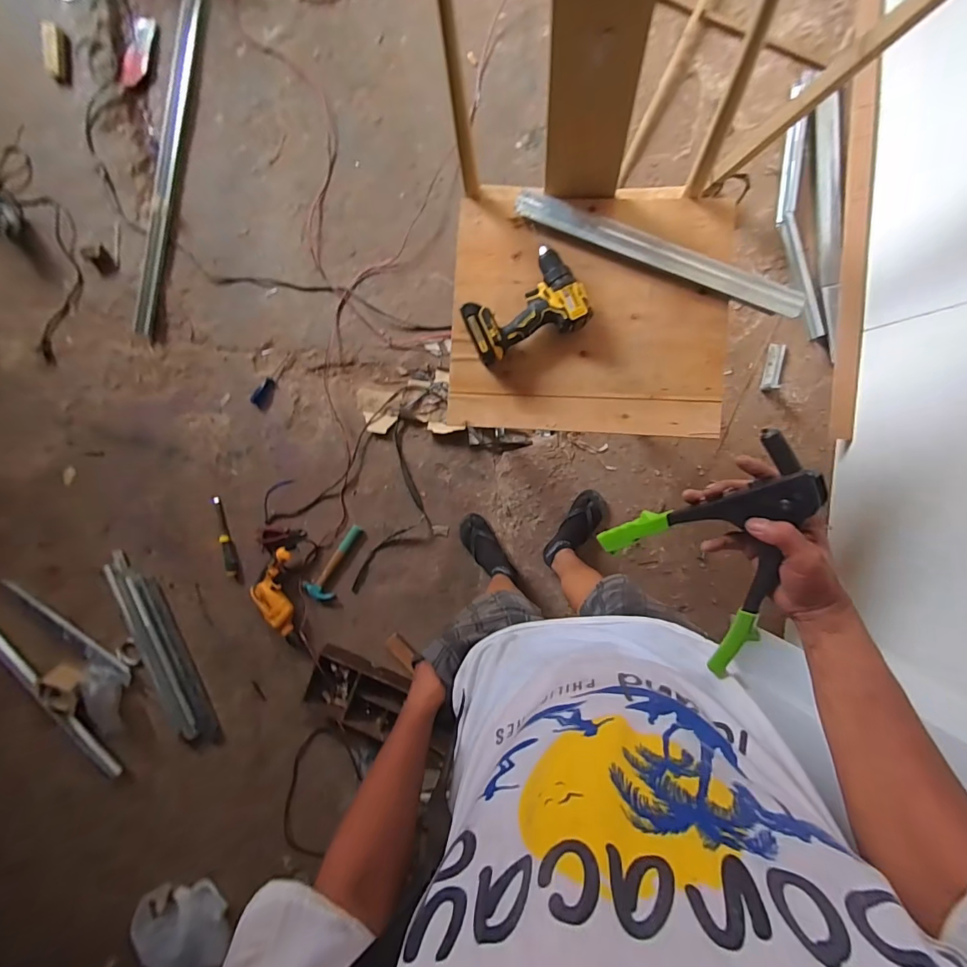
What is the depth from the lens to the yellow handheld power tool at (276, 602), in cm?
140.2
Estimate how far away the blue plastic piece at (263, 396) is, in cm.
137.0
